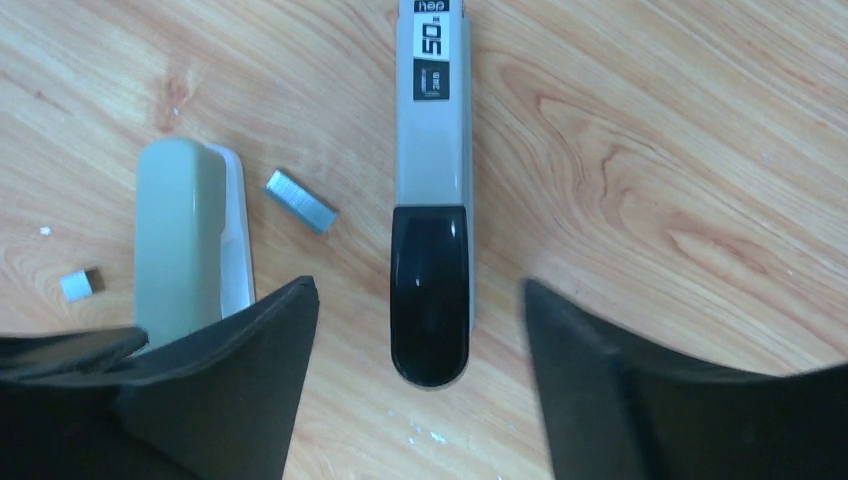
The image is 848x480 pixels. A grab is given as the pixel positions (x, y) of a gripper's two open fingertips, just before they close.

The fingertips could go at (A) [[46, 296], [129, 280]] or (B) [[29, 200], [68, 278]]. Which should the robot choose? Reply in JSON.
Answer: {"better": "A", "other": "finger_hits_object"}

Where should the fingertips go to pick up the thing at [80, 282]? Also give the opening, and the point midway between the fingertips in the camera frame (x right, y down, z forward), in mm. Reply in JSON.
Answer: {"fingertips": [[71, 252], [99, 313]], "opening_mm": 34, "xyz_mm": [-172, 23, 218]}

